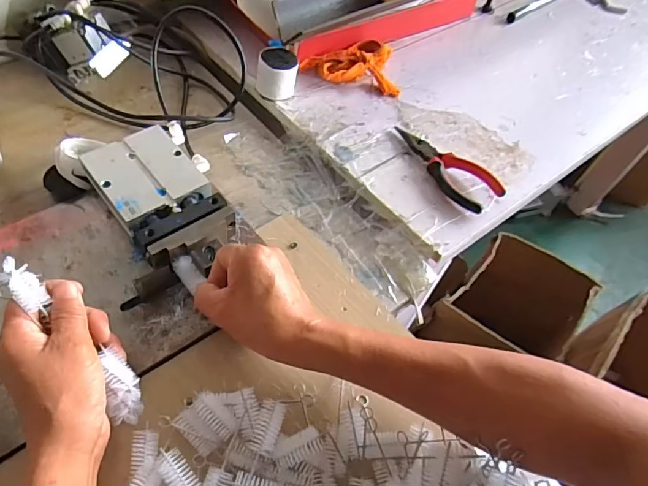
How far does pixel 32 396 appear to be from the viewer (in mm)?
289

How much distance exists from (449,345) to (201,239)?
0.251m

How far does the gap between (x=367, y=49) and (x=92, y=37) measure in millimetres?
379

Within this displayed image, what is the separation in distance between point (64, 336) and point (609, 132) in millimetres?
746

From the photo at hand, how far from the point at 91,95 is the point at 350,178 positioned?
1.262 feet

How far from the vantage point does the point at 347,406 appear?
385 mm

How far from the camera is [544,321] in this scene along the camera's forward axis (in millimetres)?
1205

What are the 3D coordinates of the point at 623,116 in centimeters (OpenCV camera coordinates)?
(44.3, -18.3, 73.6)

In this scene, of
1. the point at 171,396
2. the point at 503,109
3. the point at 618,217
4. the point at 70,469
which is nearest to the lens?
the point at 70,469

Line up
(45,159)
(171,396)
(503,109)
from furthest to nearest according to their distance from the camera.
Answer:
(503,109), (45,159), (171,396)

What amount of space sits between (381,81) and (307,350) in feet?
1.539

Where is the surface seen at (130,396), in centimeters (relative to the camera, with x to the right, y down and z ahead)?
(-15.3, 12.3, 33.9)

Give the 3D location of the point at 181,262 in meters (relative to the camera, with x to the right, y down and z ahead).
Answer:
(-0.141, 0.021, 0.438)

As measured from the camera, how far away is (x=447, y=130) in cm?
65.2

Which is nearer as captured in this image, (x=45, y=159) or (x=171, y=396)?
(x=171, y=396)

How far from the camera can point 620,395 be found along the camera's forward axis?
30.1cm

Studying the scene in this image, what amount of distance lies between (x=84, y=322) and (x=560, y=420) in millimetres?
351

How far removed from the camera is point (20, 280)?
12.60 inches

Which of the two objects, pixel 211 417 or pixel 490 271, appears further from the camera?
pixel 490 271

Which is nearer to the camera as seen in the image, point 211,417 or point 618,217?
point 211,417

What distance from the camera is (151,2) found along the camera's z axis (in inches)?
28.30

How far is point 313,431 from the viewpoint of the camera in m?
0.345

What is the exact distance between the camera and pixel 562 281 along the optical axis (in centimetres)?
113.3
